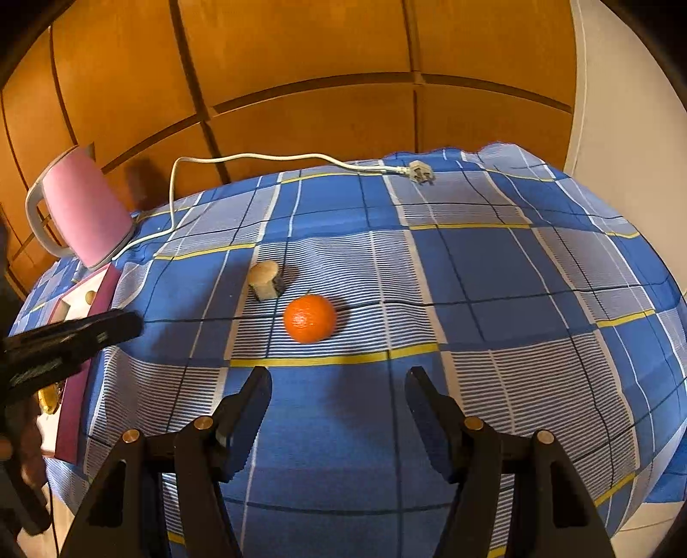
The small orange ball is the target. Which way does the blue checked cloth at 499,277 have to move in the image to reach it, right or left? left
In the robot's view, is the small orange ball narrower than 50 millimetres? yes
